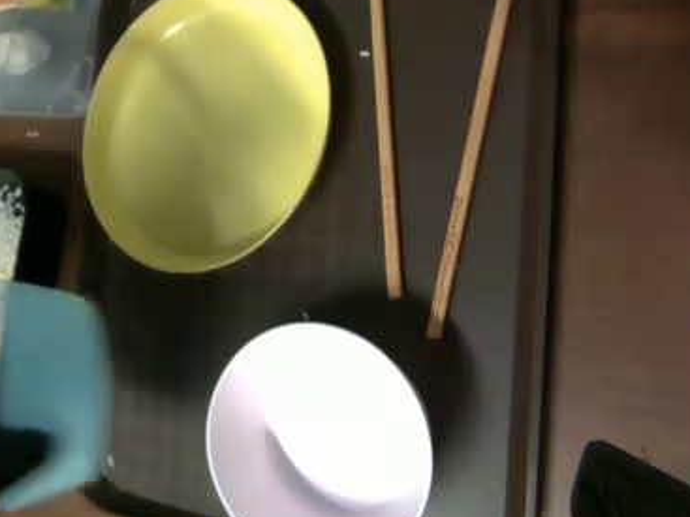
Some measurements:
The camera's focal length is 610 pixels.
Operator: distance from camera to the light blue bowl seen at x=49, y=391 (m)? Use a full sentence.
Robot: The light blue bowl seen at x=49, y=391 is at a depth of 0.259m.
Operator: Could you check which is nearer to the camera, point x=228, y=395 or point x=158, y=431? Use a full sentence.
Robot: The nearer to the camera, of point x=228, y=395 and point x=158, y=431, is point x=228, y=395.
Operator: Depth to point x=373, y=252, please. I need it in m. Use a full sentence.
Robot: Point x=373, y=252 is at a depth of 0.339m.
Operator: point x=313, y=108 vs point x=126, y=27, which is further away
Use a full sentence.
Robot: Measured from the camera, the farther of point x=313, y=108 and point x=126, y=27 is point x=126, y=27.
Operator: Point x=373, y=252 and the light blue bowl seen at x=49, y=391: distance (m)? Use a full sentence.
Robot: A straight line from point x=373, y=252 to the light blue bowl seen at x=49, y=391 would be 0.179m long.
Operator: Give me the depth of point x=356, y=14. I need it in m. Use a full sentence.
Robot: Point x=356, y=14 has a depth from the camera of 0.356m.
